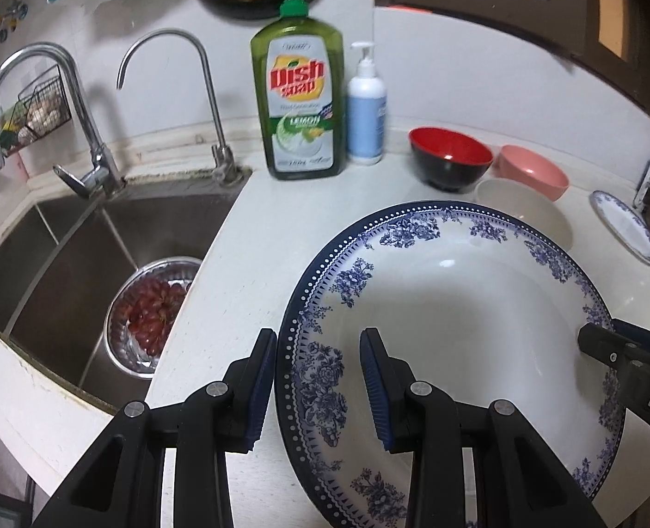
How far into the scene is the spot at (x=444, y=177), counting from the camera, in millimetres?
324

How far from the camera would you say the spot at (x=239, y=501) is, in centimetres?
13.0

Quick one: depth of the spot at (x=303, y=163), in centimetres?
35.7

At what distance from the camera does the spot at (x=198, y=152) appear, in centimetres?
45.7

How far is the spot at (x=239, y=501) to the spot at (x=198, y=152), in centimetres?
51.8

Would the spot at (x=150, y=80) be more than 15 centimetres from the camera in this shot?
Yes

